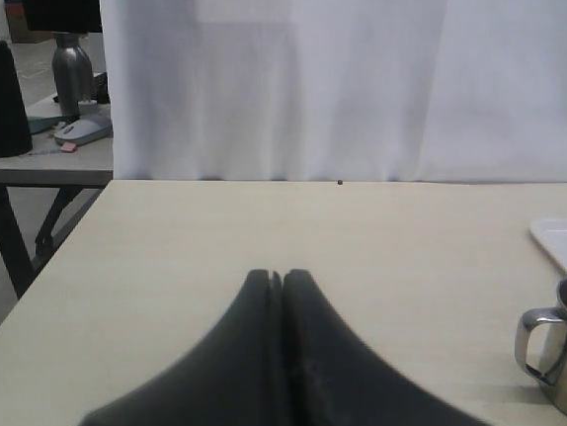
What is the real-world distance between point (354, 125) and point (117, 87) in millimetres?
316

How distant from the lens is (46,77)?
3919mm

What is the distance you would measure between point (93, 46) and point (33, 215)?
382mm

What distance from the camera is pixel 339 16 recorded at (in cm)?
58.5

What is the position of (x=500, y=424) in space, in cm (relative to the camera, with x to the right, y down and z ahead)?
(14.8, 14.4, 33.9)

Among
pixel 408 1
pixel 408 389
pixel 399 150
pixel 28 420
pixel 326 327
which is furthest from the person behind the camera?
pixel 399 150

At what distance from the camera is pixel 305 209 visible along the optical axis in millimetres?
619

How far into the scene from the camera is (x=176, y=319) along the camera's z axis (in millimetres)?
434

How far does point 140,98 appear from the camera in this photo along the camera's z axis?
2.096ft

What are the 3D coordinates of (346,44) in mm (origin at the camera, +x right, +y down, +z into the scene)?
(78, -209, 601)

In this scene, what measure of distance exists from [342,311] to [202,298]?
13.1cm

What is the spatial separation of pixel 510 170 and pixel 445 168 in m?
0.091

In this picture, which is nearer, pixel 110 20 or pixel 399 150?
pixel 110 20

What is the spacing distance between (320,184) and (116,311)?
34.1 centimetres

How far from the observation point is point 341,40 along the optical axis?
1.964 ft

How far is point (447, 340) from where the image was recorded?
0.411m

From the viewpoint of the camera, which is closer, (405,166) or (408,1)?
(408,1)

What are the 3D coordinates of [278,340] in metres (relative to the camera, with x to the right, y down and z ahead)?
(-0.001, 0.027, 0.105)

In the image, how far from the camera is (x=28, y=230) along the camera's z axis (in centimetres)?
105.2

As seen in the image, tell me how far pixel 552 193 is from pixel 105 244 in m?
0.574

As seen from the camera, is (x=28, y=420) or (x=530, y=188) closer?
(x=28, y=420)

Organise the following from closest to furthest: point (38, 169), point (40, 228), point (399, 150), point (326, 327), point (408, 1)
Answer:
1. point (326, 327)
2. point (408, 1)
3. point (399, 150)
4. point (38, 169)
5. point (40, 228)

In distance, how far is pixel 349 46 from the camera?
1.977ft
